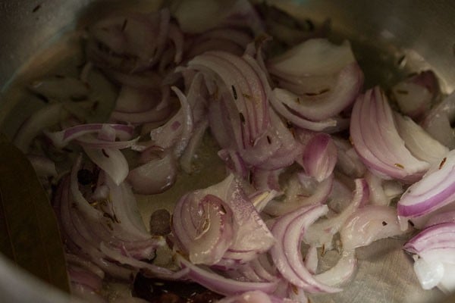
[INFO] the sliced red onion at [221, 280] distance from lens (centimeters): 40
